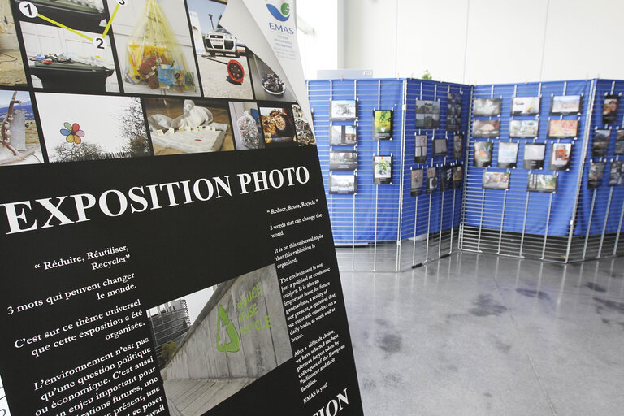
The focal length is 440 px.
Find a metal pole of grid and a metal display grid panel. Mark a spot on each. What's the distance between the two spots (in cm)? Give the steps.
Metal pole of grid: at (401, 171), depth ~ 450.4 cm
Metal display grid panel: at (389, 205), depth ~ 460.7 cm
Difference in the image plane ~ 37.6 cm
Depth difference = 460.7 - 450.4 = 10.3 cm
Total distance = sqrt(difference in the image plane**2 + depth difference**2) = sqrt(37.6**2 + 10.3**2) = 39.0 cm
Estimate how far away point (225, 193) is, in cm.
145.7
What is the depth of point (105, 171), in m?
1.304
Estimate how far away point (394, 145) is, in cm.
447.2
